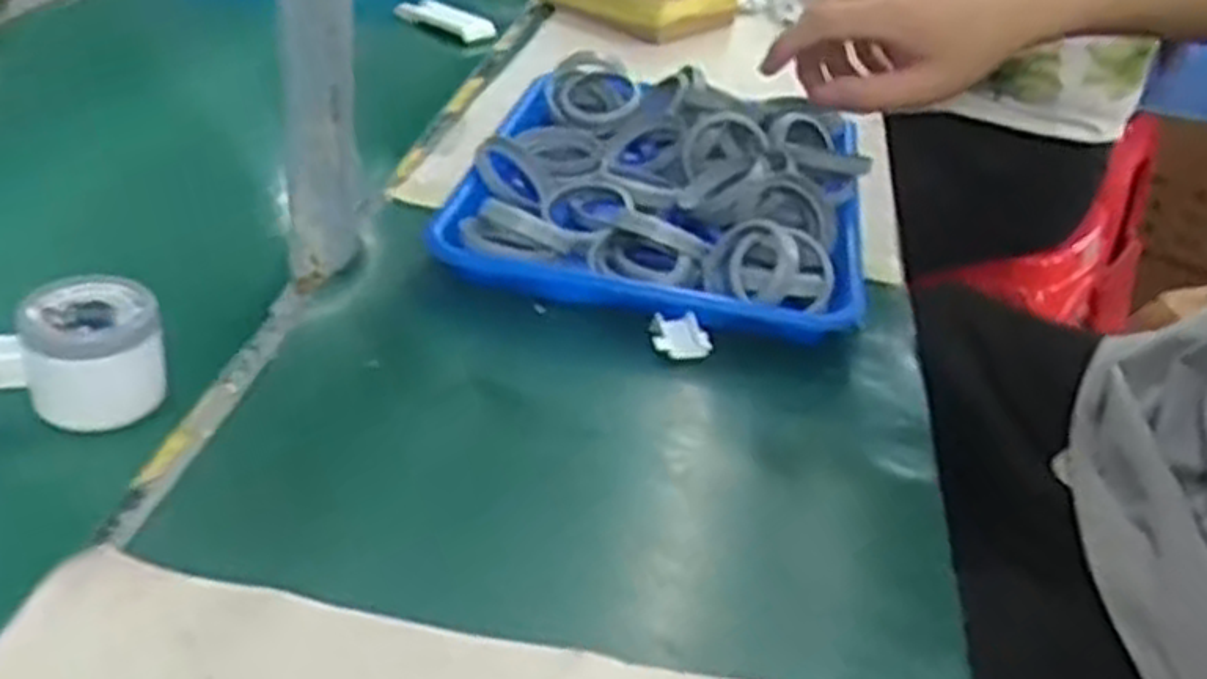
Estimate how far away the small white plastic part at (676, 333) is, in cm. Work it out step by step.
Opposite edges: (650, 337), (710, 337)
Physical span ~ 3.2 cm
Span in the image = 710 - 650 = 60 px
Focal length ~ 1140 px
Distance = focal length * physical span / span in the image = 1140 * 3.2 / 60 = 60.8 cm
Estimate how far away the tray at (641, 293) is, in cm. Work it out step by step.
Opposite edges: (469, 170), (858, 325)
Physical span ~ 27.4 cm
Span in the image = sqrt((858 - 469)**2 + (325 - 170)**2) = 419 px
Distance = focal length * physical span / span in the image = 1140 * 27.4 / 419 = 74.5 cm
